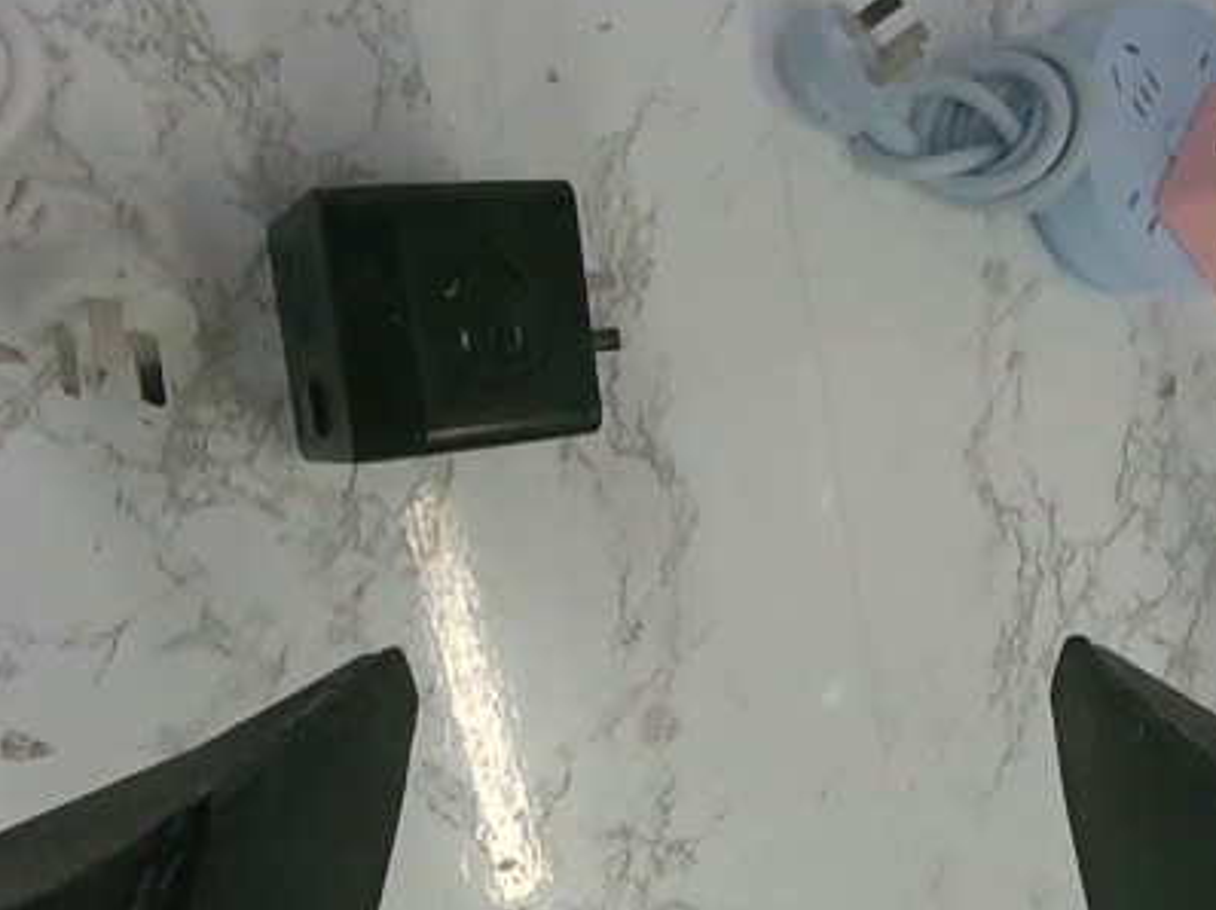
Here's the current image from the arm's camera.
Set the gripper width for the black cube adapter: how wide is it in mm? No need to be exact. Approximately 70 millimetres.
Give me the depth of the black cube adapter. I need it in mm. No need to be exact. Approximately 258 millimetres.
